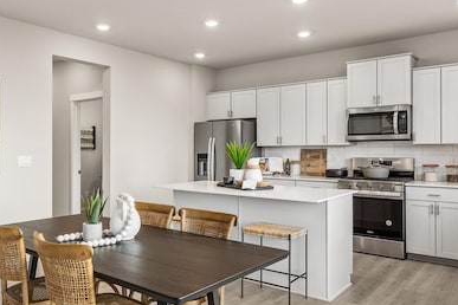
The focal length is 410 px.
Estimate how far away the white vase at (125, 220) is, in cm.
241.2
